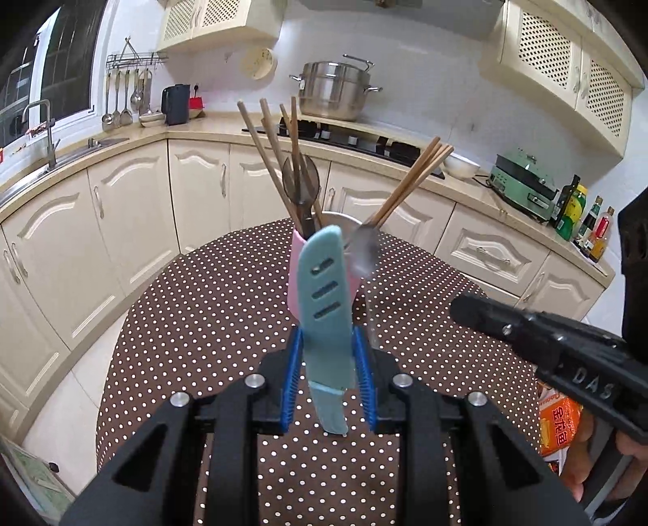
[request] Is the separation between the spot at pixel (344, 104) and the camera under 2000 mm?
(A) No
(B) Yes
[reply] B
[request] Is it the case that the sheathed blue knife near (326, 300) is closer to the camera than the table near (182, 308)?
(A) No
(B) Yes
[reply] B
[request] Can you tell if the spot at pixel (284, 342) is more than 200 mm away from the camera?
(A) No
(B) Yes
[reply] B
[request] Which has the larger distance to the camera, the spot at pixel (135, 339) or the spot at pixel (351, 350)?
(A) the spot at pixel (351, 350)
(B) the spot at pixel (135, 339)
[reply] B
